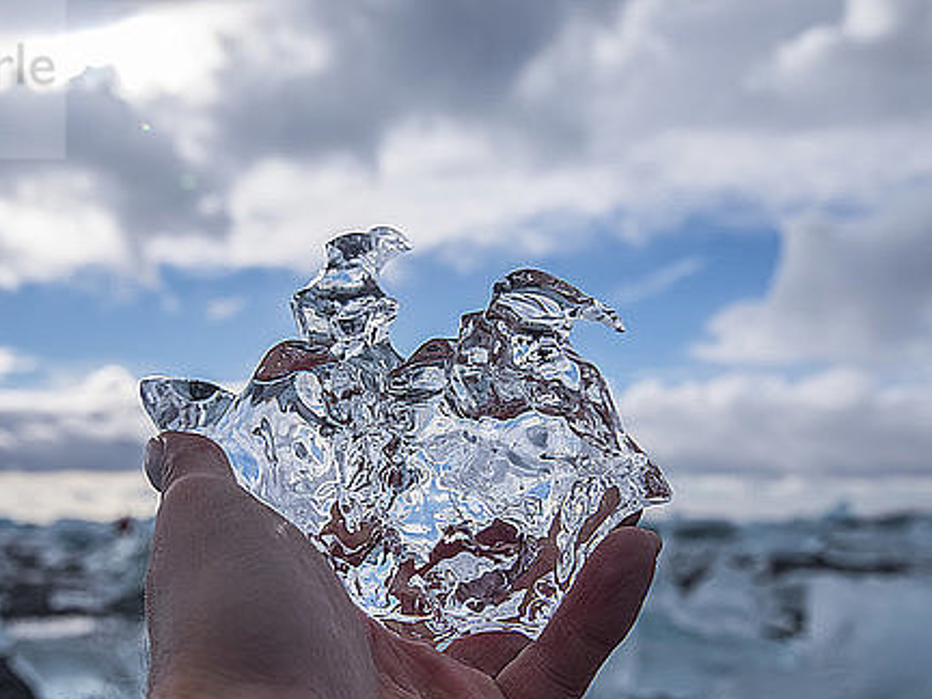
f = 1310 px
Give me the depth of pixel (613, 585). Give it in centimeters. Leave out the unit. 33
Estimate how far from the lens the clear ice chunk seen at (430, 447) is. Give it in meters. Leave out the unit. 0.36
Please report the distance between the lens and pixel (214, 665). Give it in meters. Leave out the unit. 0.27
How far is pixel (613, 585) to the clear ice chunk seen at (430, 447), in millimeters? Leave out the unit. 62
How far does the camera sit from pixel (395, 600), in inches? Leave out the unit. 14
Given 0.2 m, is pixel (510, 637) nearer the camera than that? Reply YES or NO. NO.
